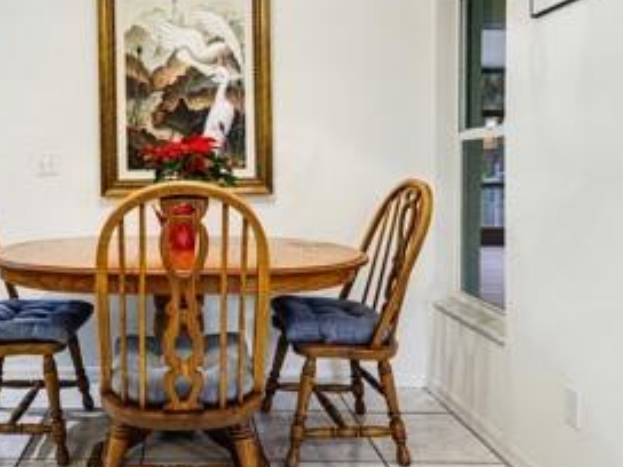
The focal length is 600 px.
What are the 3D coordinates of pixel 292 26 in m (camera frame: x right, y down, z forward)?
(-0.11, -1.01, 2.88)

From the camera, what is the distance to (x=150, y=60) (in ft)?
8.96

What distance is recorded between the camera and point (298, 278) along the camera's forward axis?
6.06ft

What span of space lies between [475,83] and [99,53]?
69.3 inches

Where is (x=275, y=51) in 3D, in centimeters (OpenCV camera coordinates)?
(-19, -89, 287)

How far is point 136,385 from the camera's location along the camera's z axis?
5.01ft

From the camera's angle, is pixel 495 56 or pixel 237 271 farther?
pixel 495 56

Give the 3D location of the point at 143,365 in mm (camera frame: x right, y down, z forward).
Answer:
(-433, 330, 1491)

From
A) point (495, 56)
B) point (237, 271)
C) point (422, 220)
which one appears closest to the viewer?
point (237, 271)

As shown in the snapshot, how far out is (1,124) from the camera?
2.62 meters

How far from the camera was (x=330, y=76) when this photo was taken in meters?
2.94

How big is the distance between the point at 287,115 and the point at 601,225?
1.49m

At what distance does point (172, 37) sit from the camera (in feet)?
8.99

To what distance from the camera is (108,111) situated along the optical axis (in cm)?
270

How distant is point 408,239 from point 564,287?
47cm

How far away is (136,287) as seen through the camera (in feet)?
5.60

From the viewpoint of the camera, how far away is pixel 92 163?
108 inches

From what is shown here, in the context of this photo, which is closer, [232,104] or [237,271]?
[237,271]

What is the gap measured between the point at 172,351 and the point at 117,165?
1529mm

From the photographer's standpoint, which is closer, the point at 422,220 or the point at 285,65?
the point at 422,220

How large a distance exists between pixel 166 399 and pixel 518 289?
4.28 ft

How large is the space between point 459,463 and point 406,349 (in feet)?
2.75

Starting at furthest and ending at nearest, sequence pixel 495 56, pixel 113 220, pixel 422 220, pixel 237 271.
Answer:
pixel 495 56
pixel 422 220
pixel 237 271
pixel 113 220
